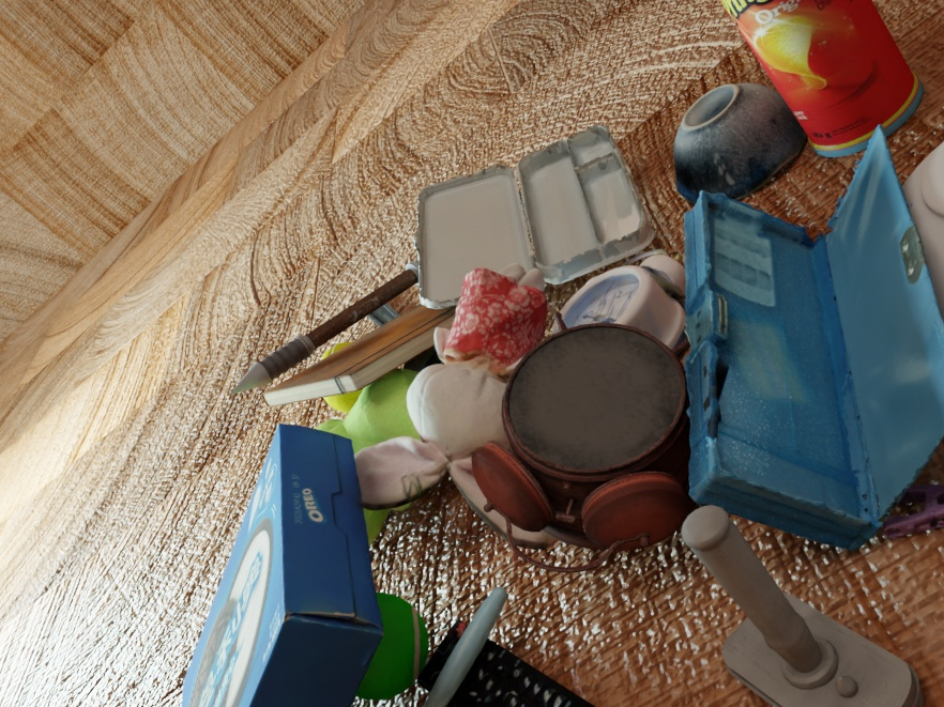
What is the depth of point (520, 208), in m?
0.79
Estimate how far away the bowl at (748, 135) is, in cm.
74.6
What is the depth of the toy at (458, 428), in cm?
65.4
